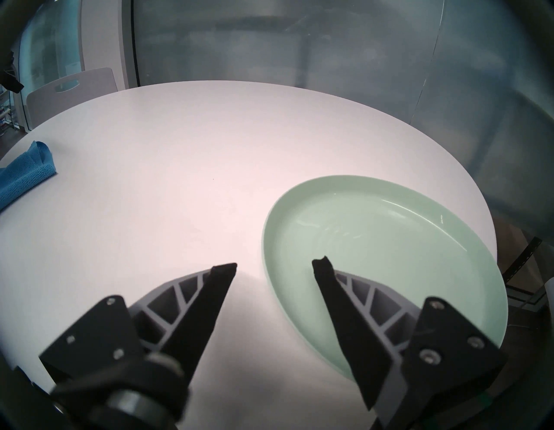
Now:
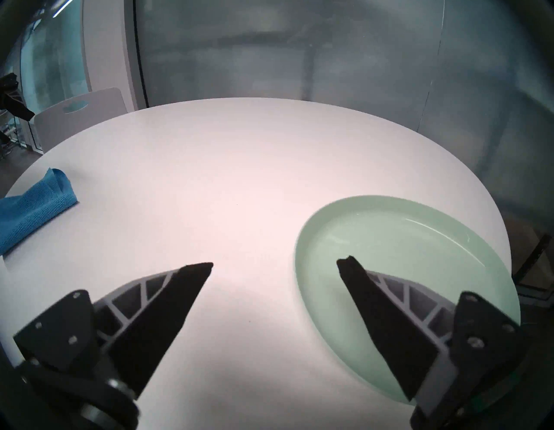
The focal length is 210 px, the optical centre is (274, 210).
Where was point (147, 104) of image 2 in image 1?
[139, 84]
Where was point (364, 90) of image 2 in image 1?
[359, 82]
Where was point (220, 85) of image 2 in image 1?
[214, 69]
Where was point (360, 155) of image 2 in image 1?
[349, 142]
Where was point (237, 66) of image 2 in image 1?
[233, 51]
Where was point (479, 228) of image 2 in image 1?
[465, 218]
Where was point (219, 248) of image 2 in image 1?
[194, 220]
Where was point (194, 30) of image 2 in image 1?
[190, 13]
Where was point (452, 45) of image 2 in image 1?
[450, 42]
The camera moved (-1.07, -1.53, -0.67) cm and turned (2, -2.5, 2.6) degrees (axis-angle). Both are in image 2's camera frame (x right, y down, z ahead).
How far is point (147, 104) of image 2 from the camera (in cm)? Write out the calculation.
In image 1: (139, 84)
Lens distortion: too large to triangulate
Depth: about 111.4 cm
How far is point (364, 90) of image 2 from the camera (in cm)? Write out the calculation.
In image 1: (359, 82)
Lens distortion: too large to triangulate
Depth: about 71.9 cm
